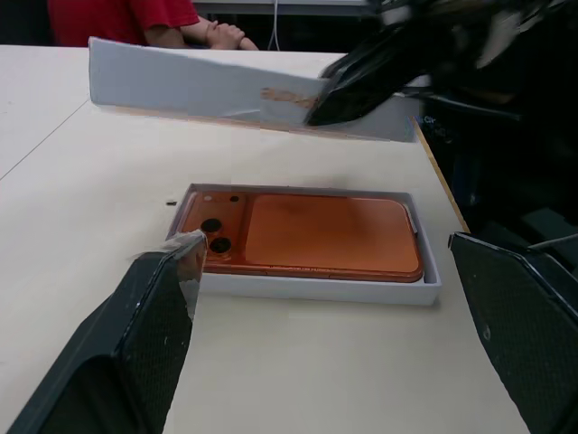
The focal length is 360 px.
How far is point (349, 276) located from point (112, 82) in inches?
6.49

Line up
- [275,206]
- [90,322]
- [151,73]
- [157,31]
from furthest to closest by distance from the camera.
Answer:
[157,31] → [275,206] → [151,73] → [90,322]

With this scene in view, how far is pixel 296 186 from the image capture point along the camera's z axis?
306 mm

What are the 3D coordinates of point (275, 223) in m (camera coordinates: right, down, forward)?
(-0.010, 0.003, 0.247)

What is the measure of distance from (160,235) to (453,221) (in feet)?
0.741

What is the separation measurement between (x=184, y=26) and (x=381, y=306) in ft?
2.948

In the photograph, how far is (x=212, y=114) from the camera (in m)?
0.184

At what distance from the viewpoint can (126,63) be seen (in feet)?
0.549

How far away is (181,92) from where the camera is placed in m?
0.177

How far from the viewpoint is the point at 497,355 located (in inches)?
3.14

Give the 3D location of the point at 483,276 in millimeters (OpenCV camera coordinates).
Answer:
(46, 14, 85)

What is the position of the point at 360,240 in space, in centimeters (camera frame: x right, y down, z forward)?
(4.7, 1.4, 23.8)

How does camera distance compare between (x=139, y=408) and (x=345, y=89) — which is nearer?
(x=139, y=408)

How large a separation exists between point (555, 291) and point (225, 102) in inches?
6.32

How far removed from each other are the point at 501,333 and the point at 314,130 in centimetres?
15.5

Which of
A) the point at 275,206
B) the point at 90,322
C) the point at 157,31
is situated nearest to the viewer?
the point at 90,322

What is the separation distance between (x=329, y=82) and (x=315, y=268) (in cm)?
10.7

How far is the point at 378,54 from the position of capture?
184 millimetres

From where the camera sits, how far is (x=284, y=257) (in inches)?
8.86

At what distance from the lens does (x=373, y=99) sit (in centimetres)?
19.8

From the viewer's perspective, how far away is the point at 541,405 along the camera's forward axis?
0.066m

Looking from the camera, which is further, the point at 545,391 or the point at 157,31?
the point at 157,31

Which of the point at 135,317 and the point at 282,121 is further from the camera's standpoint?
the point at 282,121
